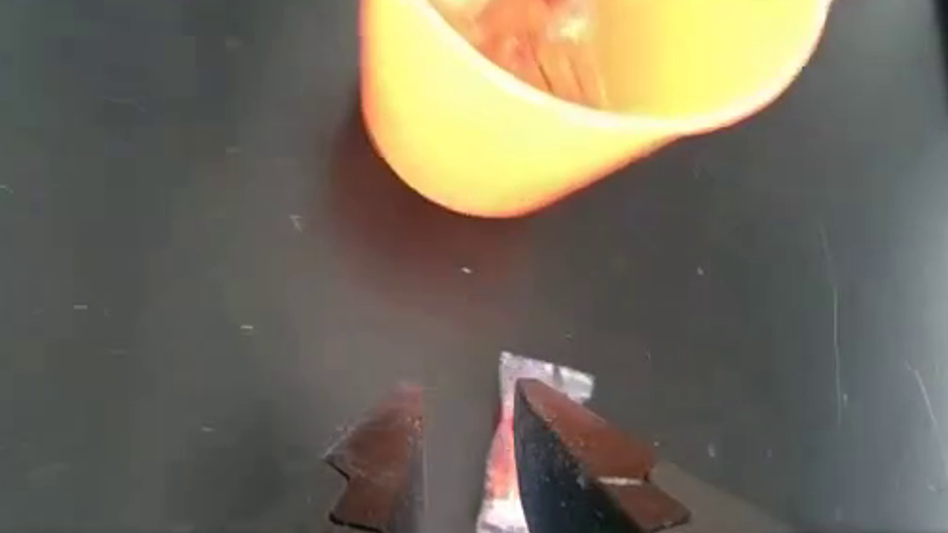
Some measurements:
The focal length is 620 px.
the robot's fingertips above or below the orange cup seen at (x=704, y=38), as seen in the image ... Below.
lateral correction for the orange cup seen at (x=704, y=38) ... Right by 9.8cm.
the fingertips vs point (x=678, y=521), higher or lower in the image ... Higher.
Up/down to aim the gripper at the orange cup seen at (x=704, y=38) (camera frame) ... Up.
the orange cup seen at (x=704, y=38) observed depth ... 22.4cm.
